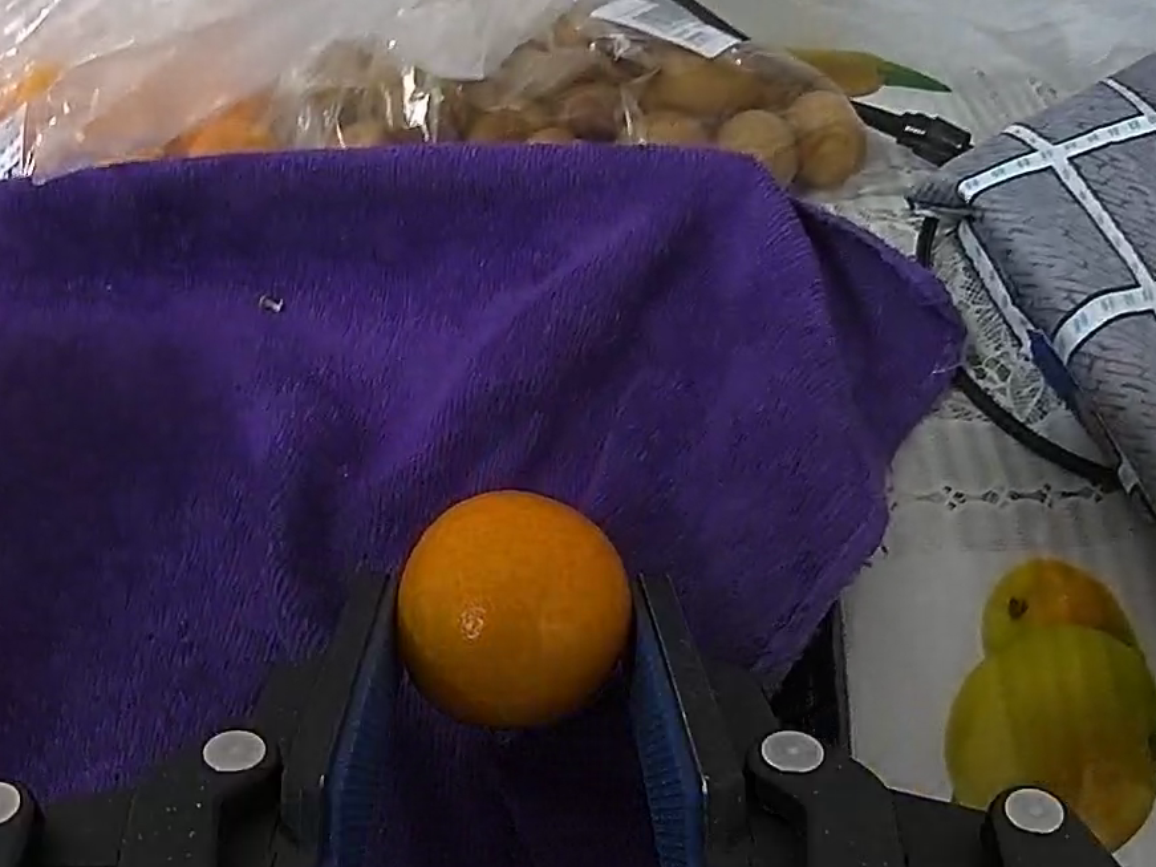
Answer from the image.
Quick check: width of the round orange at (x=514, y=596)? Tell me briefly.
About 3.2 centimetres across.

Which is nearer to us in this shot, the round orange at (x=514, y=596) or the grey checked cloth? Answer in a sentence.
The round orange sits closer.

